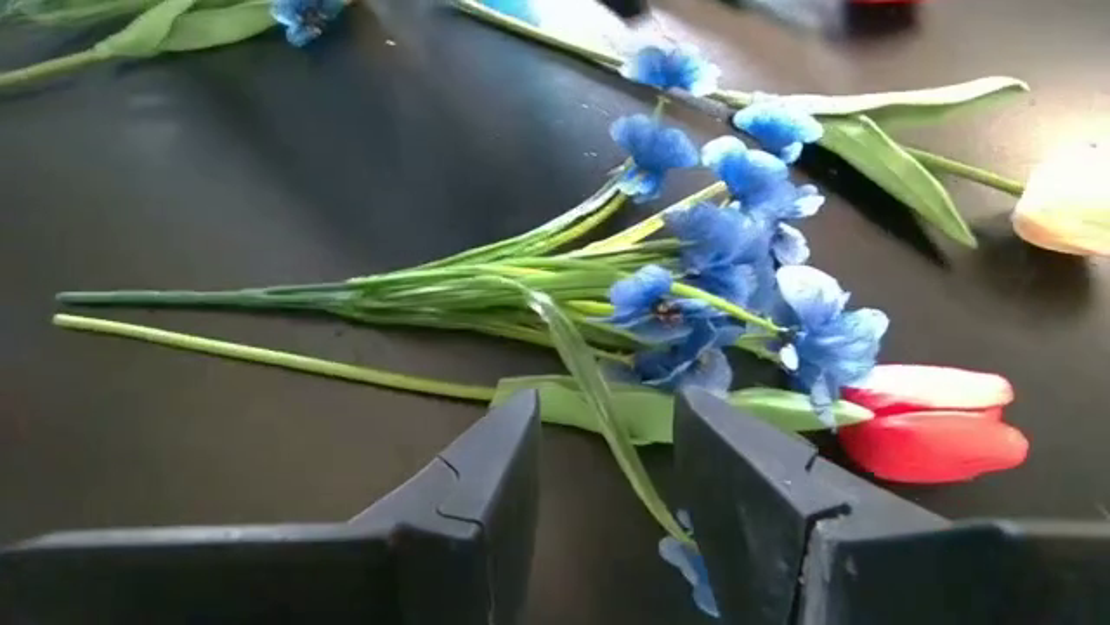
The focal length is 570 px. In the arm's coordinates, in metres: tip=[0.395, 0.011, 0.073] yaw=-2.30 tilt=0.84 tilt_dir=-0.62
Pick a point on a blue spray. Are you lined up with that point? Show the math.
Blue spray: at (729, 261)
Spot straight below the gripper: (627, 481)
Error right in the image ≈ 0.035 m
Error up in the image ≈ 0.060 m
Image right, in the arm's axes = (cos(yaw), sin(yaw)) = (cos(-2.30), sin(-2.30)) = (-0.666, -0.746)
Image up, in the arm's axes = (-sin(yaw), cos(yaw)) = (0.746, -0.666)
Move = error right × image right + error up × image up = 0.035 × (-0.666, -0.746) + 0.060 × (0.746, -0.666) = (0.021, -0.066) m
Target = tip + move = (0.395, 0.011) + (0.021, -0.066) = (0.416, -0.055) m
Distance to move = √(0.021² + (-0.066)²) = 0.069 m
Lined up (within 0.02 m)? 0.069 ≥ 0.02, so no
